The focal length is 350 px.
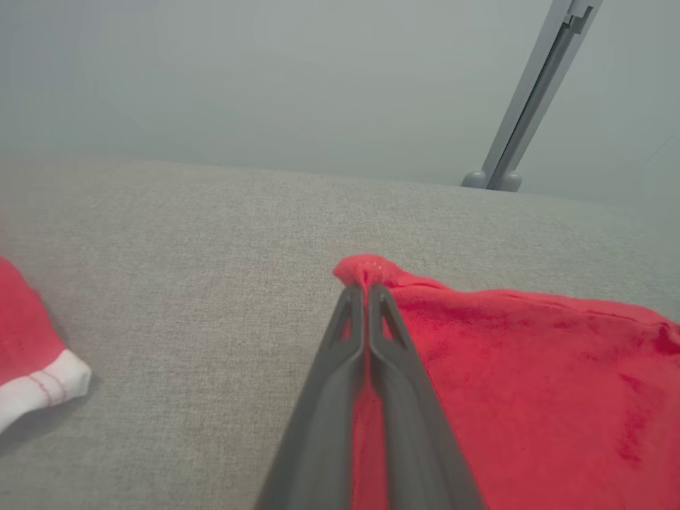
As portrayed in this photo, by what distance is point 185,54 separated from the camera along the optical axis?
47.2 centimetres

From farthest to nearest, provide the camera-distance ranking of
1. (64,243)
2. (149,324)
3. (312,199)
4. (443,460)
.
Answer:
(312,199)
(64,243)
(149,324)
(443,460)

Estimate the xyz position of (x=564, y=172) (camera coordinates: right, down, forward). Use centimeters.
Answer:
(42.1, -15.6, 62.2)

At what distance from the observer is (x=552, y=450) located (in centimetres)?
13.3

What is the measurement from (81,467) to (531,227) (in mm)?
315

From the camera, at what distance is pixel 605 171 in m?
0.62

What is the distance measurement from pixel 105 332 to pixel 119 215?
9.9cm

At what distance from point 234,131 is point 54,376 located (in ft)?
1.55

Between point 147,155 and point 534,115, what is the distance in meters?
0.62

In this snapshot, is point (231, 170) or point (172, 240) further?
point (231, 170)

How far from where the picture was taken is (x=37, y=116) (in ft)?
1.70

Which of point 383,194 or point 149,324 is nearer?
point 149,324

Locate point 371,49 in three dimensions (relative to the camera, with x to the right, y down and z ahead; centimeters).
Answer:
(4.3, -27.4, 47.3)

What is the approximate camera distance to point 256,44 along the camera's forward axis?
18.41 inches

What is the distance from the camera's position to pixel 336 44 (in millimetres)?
470

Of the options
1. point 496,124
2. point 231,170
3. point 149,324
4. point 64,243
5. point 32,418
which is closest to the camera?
point 32,418

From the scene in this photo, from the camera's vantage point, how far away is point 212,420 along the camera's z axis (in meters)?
0.14

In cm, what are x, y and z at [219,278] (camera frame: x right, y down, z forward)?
(-6.6, 1.4, 20.1)

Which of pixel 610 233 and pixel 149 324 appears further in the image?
pixel 610 233

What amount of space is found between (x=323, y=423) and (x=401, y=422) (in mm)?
14

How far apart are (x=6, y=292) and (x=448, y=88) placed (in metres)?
0.54

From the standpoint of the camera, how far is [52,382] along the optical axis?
0.13m

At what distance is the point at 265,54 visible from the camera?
1.560 ft
